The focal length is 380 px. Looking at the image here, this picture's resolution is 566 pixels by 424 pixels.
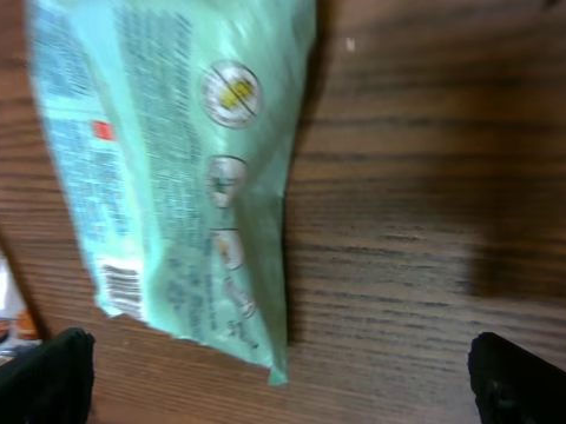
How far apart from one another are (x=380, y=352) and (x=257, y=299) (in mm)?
46

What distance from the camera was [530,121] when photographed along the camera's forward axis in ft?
0.286

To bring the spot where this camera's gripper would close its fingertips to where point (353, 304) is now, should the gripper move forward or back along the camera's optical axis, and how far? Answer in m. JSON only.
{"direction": "forward", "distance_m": 0.027}

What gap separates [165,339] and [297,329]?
63mm

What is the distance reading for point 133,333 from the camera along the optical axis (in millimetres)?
168

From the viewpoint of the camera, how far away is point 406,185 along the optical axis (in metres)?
0.103

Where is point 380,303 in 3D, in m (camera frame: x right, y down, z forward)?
(0.030, 0.028, 0.118)

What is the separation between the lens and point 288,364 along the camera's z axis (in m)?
0.141

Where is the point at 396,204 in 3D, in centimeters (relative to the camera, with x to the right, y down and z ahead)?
(3.2, -0.2, 10.5)

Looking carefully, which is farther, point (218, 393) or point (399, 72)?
point (218, 393)

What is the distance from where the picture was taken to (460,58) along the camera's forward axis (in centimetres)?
8.8

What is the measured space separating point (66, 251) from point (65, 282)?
0.69 inches

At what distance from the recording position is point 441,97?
3.63 inches

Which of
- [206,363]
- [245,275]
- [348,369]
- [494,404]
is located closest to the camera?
[494,404]

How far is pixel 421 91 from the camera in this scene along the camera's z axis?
0.093 m

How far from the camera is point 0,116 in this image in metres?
0.151

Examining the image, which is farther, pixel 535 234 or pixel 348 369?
pixel 348 369

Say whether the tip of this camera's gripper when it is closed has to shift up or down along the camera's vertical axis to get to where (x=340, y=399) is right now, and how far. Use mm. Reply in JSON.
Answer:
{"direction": "down", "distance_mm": 34}

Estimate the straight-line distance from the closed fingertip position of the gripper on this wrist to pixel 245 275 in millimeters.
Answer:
25

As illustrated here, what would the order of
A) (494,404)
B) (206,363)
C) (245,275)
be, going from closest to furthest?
(494,404) < (245,275) < (206,363)

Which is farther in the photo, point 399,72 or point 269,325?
point 269,325

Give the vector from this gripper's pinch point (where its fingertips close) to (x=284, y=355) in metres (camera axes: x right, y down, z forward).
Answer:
(-0.001, 0.016, 0.039)

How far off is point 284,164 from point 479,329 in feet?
0.242

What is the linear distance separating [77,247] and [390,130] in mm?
135

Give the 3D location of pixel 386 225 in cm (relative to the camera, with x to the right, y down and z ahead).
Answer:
(3.0, 0.4, 10.9)

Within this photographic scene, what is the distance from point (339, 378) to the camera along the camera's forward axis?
13.5cm

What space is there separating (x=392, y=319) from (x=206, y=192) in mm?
69
